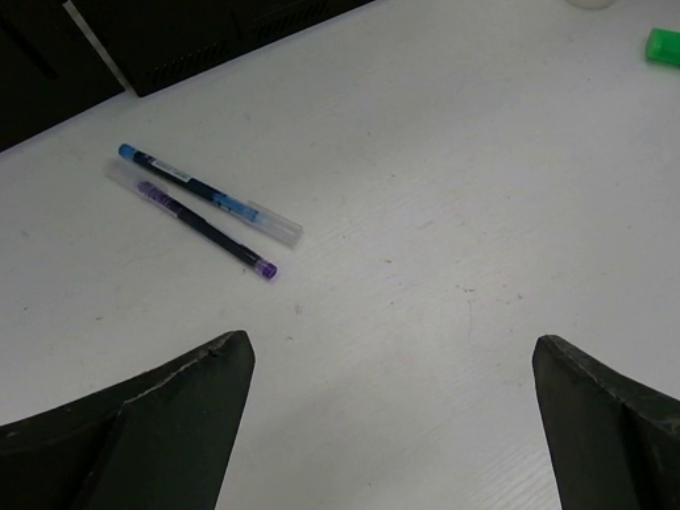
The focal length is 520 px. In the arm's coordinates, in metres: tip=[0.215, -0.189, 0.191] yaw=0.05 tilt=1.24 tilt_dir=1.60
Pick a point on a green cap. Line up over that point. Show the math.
Green cap: at (672, 48)
Going straight down, the gripper lands at: (382, 414)
Error right in the image ≈ 0.214 m
Error up in the image ≈ 0.271 m
Image right, in the arm's axes = (cos(yaw), sin(yaw)) = (cos(0.05), sin(0.05)) = (0.999, 0.050)
Image up, in the arm's axes = (-sin(yaw), cos(yaw)) = (-0.050, 0.999)
Move = error right × image right + error up × image up = 0.214 × (0.999, 0.050) + 0.271 × (-0.050, 0.999) = (0.200, 0.281) m
Target = tip + move = (0.215, -0.189) + (0.200, 0.281) = (0.415, 0.092) m
Length of the move = √(0.200² + 0.281²) = 0.345 m
Already lined up (within 0.02 m)? 0.345 ≥ 0.02, so no
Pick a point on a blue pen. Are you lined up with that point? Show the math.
Blue pen: at (253, 215)
Going straight down, the gripper lands at: (382, 414)
Error right in the image ≈ -0.089 m
Error up in the image ≈ 0.128 m
Image right, in the arm's axes = (cos(yaw), sin(yaw)) = (cos(0.05), sin(0.05)) = (0.999, 0.050)
Image up, in the arm's axes = (-sin(yaw), cos(yaw)) = (-0.050, 0.999)
Move = error right × image right + error up × image up = -0.089 × (0.999, 0.050) + 0.128 × (-0.050, 0.999) = (-0.095, 0.123) m
Target = tip + move = (0.215, -0.189) + (-0.095, 0.123) = (0.120, -0.066) m
Length of the move = √((-0.095)² + 0.123²) = 0.155 m
Lined up (within 0.02 m)? 0.155 ≥ 0.02, so no
